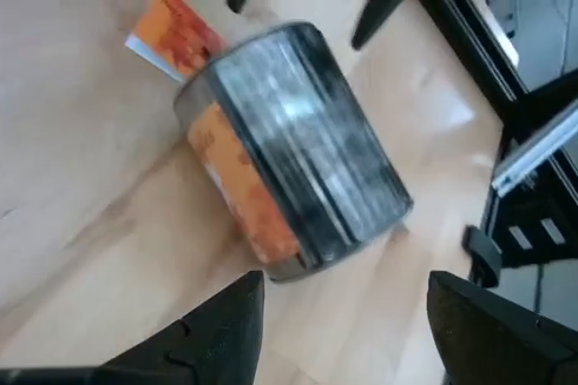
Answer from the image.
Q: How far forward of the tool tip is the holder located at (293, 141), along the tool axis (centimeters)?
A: 5.0 cm
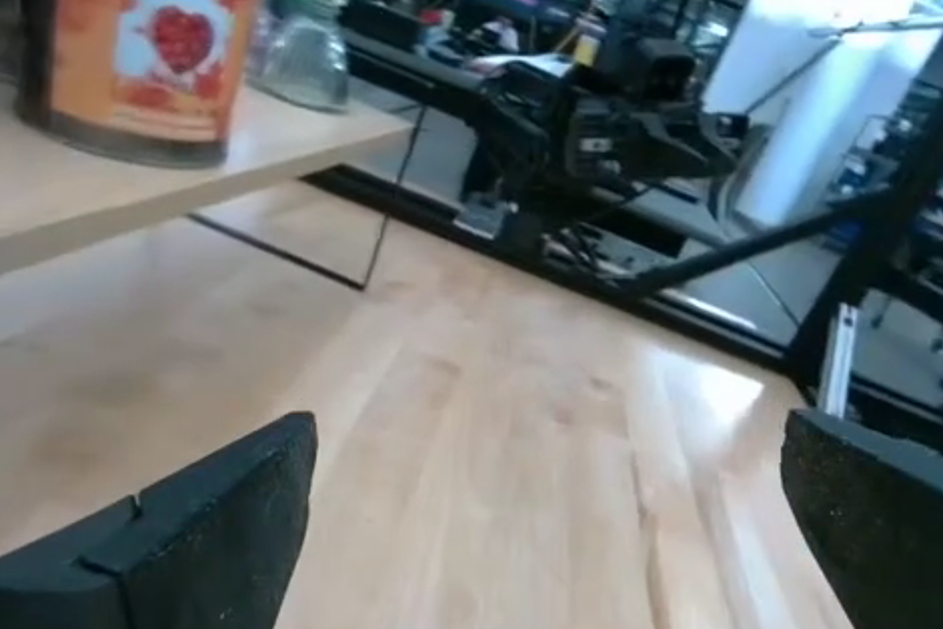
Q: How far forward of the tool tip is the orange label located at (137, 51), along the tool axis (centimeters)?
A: 13.9 cm
